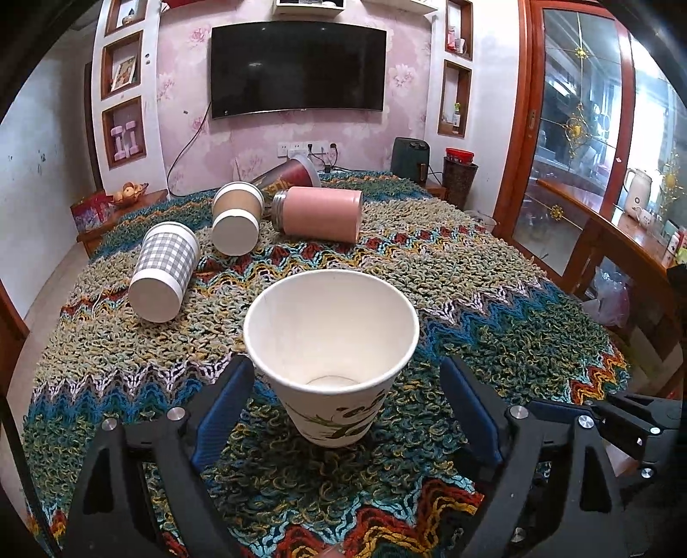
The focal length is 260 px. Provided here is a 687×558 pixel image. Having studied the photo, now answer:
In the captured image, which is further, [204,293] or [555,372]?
[204,293]

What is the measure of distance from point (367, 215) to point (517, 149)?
67.68 inches

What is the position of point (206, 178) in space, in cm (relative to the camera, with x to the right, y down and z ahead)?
(-87.3, -68.2, 139.8)

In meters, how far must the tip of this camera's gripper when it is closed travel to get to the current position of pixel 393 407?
0.063

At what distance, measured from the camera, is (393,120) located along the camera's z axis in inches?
62.31

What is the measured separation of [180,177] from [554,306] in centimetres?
181.5

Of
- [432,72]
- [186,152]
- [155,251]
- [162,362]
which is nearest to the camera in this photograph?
[162,362]

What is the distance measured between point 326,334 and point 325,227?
17.3 centimetres

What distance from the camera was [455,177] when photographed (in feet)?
5.179

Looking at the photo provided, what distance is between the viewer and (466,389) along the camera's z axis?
0.086 m

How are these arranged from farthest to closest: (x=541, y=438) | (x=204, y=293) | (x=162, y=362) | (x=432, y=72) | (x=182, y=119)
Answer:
(x=432, y=72), (x=182, y=119), (x=204, y=293), (x=162, y=362), (x=541, y=438)

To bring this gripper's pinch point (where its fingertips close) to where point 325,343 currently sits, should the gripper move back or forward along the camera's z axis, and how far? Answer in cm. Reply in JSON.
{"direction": "forward", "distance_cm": 2.3}

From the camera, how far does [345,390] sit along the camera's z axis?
0.079 m

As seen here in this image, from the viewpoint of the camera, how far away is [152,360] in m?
0.170

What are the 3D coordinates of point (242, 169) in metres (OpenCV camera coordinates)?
(-0.645, -0.738, 1.456)

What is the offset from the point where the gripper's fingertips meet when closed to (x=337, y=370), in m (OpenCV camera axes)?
(-0.005, 0.021, 0.040)

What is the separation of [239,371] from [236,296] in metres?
0.157

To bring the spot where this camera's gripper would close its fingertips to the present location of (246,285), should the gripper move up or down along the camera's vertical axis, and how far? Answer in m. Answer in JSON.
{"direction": "up", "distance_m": 0.036}

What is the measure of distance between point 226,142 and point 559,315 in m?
1.708

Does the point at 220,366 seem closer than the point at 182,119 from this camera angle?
Yes

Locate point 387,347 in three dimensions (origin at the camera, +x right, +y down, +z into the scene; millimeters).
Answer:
(21, 30, 129)

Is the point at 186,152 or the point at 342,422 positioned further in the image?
the point at 186,152

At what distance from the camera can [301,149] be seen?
59.67 inches

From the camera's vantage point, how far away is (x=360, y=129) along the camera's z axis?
5.103 ft

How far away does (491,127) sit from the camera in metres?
1.483

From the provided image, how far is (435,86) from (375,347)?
2073mm

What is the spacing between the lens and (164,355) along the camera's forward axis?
176 mm
